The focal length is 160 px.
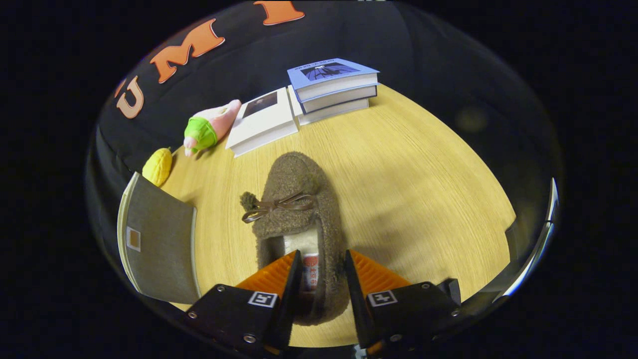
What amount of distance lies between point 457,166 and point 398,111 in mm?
195

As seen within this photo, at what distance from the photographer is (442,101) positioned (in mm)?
503

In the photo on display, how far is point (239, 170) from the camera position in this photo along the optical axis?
30.2 cm

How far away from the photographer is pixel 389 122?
0.950ft

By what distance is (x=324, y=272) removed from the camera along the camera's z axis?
0.116 meters

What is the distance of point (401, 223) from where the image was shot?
18.0cm

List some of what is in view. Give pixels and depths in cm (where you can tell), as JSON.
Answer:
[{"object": "grey fabric storage box", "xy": [159, 244]}, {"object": "brown fuzzy shoe", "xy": [294, 199], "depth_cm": 15.6}, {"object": "white book", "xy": [261, 122], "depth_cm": 31.9}, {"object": "wooden table", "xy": [423, 189], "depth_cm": 19.8}, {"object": "blue cover", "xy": [331, 87], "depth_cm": 24.6}, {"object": "yellow toy", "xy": [158, 166]}]

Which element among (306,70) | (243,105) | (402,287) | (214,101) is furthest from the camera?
(214,101)

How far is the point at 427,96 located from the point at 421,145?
0.621m

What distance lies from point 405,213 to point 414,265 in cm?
7.7

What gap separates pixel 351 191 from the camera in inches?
8.70

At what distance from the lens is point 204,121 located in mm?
301

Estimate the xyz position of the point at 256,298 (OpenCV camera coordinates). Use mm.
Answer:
(-35, 68, 60)

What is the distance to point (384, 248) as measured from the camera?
6.59 inches

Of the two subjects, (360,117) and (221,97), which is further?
(221,97)

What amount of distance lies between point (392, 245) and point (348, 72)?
0.342m

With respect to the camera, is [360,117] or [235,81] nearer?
[360,117]

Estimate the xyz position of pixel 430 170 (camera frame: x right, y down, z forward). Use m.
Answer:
(0.165, -0.028, 0.212)
